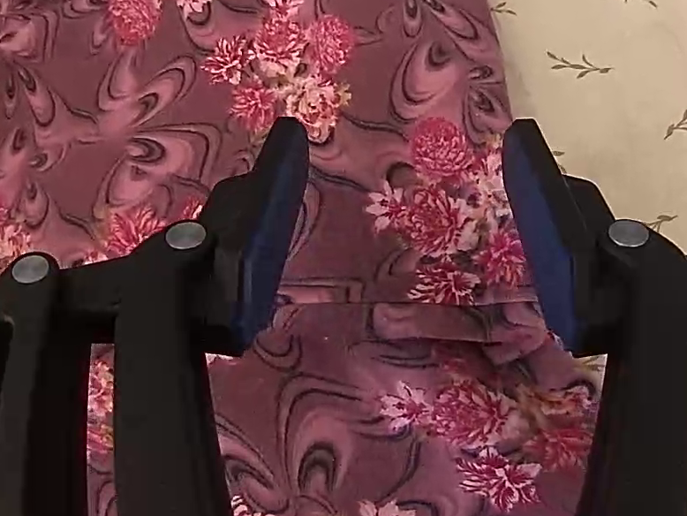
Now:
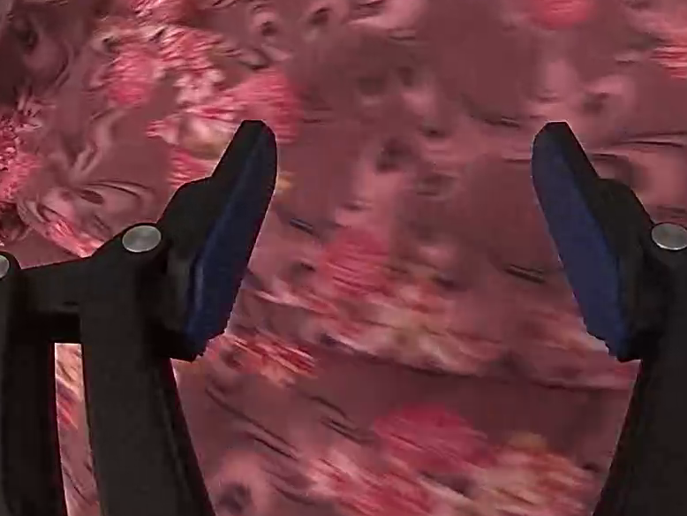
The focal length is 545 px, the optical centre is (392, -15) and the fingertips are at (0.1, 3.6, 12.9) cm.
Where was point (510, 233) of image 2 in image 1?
[75, 195]
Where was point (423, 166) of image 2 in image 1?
[35, 147]
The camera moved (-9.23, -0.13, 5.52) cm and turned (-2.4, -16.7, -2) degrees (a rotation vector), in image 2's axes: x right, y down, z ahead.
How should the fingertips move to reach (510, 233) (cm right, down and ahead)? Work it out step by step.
Match in image 1: (75, 195)
Lens distortion: too large to triangulate
Depth by eye ~ 12.3 cm
Right of the camera ~ 2.9 cm
Down from the camera ~ 6.2 cm
From the fingertips = (right, down, depth) - fingertips = (2.9, 6.2, 12.3) - (0.1, 3.6, 12.9) = (2.8, 2.6, -0.6) cm
Between the fingers? no
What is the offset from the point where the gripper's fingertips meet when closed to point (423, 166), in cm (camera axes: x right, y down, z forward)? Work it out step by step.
Match in image 1: (35, 147)
Lens distortion: too large to triangulate
Depth by eye ~ 14.1 cm
Right of the camera ~ 0.8 cm
Down from the camera ~ 4.9 cm
From the fingertips = (right, down, depth) - fingertips = (0.8, 4.9, 14.1) - (0.1, 3.6, 12.9) = (0.7, 1.3, 1.2) cm
Between the fingers? maybe
